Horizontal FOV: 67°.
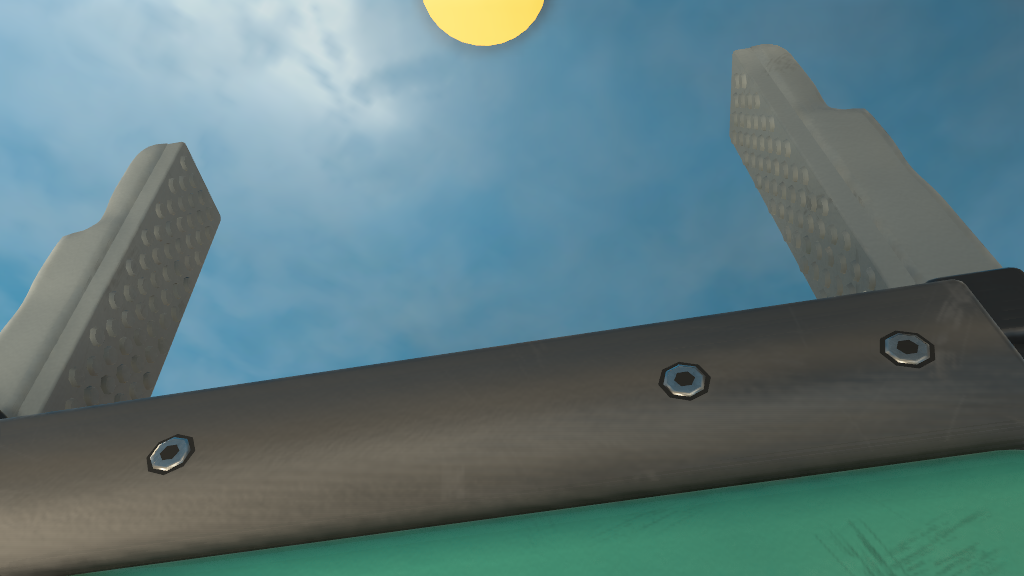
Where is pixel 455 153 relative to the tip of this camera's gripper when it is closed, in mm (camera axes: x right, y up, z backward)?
(-11, 19, -127)

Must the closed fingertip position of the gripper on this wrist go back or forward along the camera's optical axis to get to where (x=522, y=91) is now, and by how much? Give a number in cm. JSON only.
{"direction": "forward", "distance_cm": 11.2}

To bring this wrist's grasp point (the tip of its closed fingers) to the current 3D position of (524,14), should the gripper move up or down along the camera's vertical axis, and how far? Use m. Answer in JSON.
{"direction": "up", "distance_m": 0.057}

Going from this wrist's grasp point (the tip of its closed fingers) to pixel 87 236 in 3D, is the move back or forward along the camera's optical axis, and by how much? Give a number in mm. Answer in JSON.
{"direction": "back", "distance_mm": 28}

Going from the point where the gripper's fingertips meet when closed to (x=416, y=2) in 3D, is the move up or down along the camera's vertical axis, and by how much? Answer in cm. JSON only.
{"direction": "up", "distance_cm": 6.1}

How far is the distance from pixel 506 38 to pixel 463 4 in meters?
0.018

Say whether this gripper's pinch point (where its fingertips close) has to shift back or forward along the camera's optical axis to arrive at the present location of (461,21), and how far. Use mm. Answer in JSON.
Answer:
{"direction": "forward", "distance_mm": 90}

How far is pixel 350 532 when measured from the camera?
68 millimetres

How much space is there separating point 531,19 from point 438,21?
0.030m

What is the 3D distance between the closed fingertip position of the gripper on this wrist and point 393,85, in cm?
11.9

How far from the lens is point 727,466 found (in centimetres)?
6.6

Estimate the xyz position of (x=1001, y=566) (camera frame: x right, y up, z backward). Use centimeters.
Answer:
(3.5, -2.0, -5.5)

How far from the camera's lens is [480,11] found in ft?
0.820

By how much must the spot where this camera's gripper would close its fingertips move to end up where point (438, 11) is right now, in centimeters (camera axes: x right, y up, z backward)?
(-1.3, 5.8, -8.8)

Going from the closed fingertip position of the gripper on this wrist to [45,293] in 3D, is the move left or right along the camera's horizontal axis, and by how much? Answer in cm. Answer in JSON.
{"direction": "left", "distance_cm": 6.4}

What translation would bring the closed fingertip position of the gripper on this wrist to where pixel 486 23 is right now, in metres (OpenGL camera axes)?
(0.002, 0.055, -0.091)

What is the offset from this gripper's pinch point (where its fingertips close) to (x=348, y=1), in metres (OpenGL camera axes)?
(-0.042, 0.061, -0.089)

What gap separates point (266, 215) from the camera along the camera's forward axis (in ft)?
0.995

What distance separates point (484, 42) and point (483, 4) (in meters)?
0.013

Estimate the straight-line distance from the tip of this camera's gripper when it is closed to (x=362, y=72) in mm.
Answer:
120
